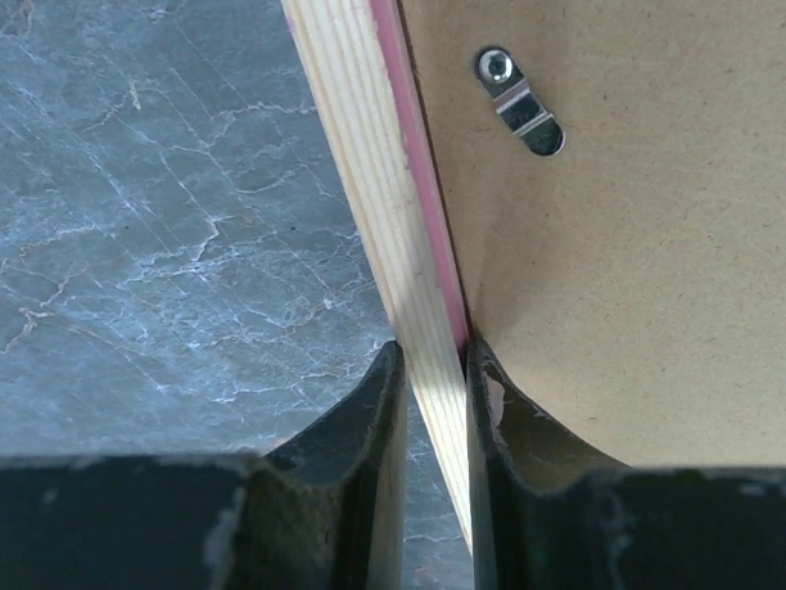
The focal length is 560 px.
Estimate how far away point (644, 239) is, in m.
0.129
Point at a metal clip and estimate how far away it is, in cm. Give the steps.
Location: (525, 115)
Opposite edges: (480, 51), (553, 154)
Apparent size = √((553 - 480)² + (154 - 51)²) = 126 px
Actual size ≈ 2.6 cm
Distance from the camera = focal length × actual size / apparent size = 560 × 2.6 / 126 = 11.6 cm
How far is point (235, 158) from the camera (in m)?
0.137
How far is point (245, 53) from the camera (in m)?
0.118
